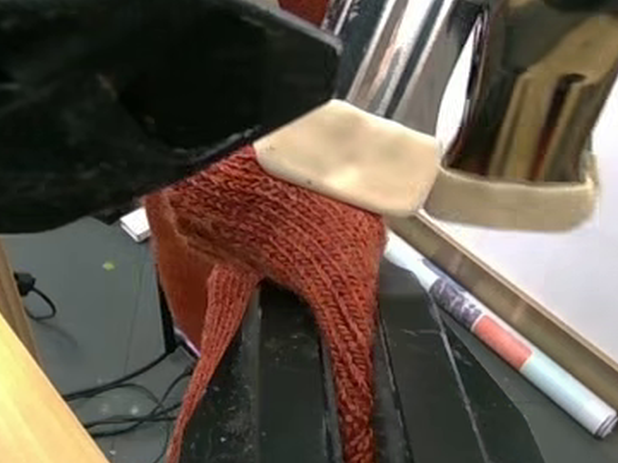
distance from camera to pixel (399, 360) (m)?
0.066

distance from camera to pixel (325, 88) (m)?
0.062

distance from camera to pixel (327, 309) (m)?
0.070

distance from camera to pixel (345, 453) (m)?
0.064

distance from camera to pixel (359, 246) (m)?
0.074

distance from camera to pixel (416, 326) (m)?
0.070

